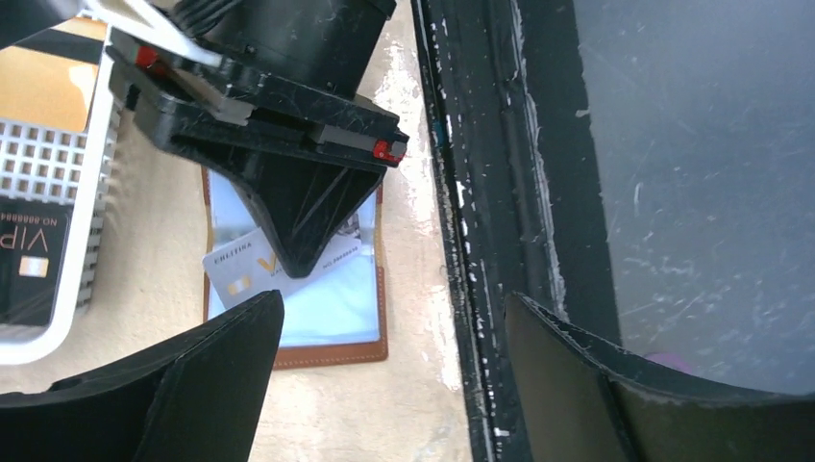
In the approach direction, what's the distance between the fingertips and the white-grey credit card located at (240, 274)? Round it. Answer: ~5 cm
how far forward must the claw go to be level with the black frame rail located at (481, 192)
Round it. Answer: ~13 cm
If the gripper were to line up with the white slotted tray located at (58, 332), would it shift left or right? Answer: left
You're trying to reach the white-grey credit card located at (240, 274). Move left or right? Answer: left
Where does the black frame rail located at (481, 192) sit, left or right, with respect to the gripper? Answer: right
